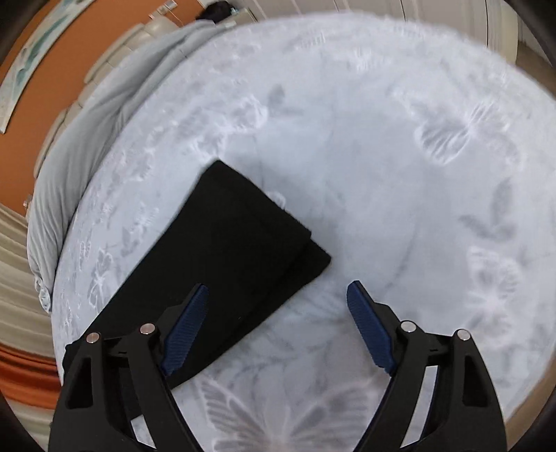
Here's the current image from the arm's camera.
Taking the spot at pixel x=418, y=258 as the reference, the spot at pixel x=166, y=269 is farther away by 8.2 cm.
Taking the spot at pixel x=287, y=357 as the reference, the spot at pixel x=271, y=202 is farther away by 4.0 cm.
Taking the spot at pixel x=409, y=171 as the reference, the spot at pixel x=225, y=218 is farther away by 4.6 cm.
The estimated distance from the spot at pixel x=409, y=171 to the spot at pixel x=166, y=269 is 23.0 cm.
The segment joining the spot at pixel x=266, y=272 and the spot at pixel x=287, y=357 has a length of 6.1 cm.
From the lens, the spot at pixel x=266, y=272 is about 14.7 cm away.
